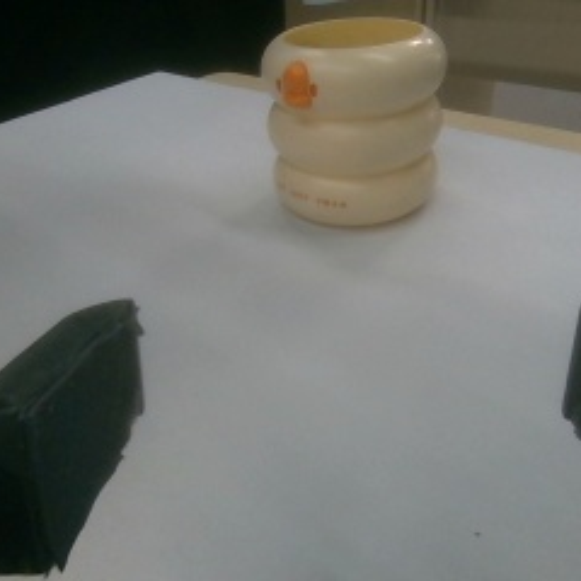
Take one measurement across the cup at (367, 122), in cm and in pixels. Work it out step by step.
Real span ≈ 9.6 cm
Endpoints: (269, 122), (441, 122)
Span in the image = 441 - 269 = 172 px
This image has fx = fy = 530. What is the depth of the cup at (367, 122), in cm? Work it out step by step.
Depth = focal length · real span / span in the image = 530 · 9.6 / 172 = 29.6 cm
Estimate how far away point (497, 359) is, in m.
0.224
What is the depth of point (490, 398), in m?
0.208
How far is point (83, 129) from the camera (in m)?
0.476
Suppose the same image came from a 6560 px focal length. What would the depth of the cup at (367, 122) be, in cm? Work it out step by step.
Depth = focal length · real span / span in the image = 6560 · 9.6 / 172 = 366.1 cm
